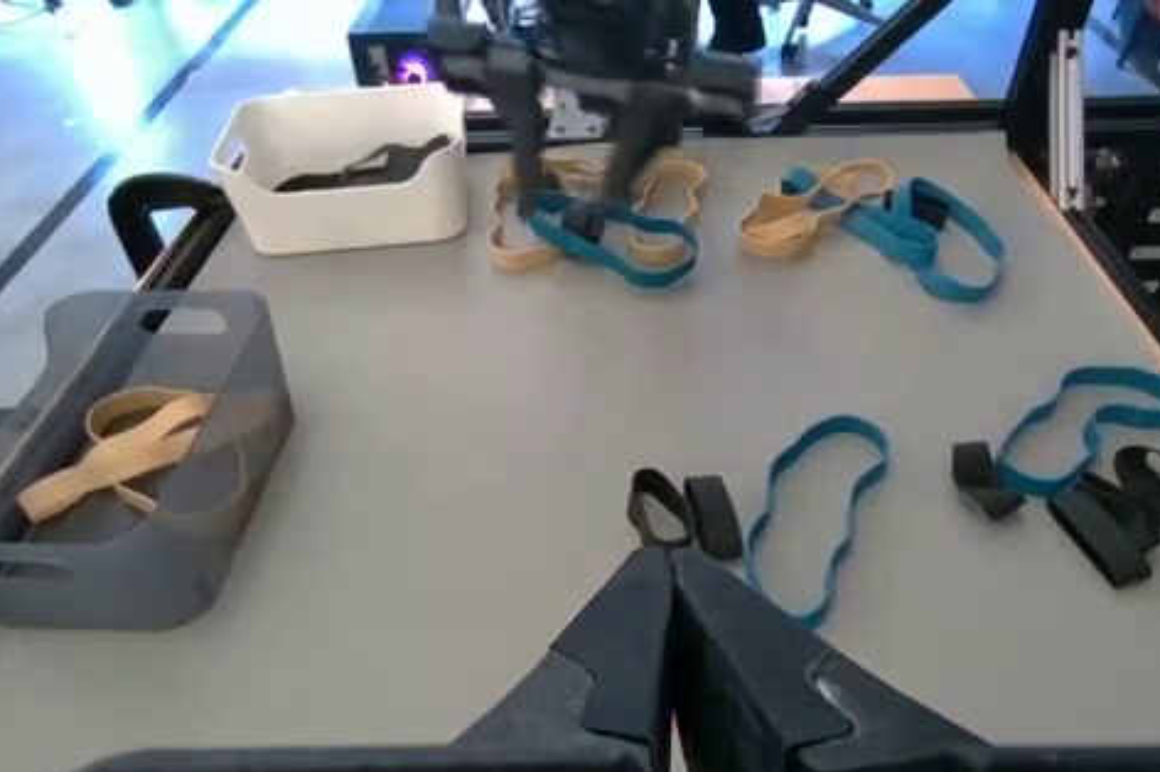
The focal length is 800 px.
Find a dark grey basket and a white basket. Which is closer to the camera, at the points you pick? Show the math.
Dark grey basket: at (106, 569), depth ≈ 36.4 cm
White basket: at (298, 133), depth ≈ 71.8 cm
Comparison: 36.4 < 71.8
Closer to the camera: dark grey basket
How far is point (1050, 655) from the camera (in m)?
0.374
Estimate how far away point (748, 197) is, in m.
0.686
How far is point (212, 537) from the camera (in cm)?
40.8
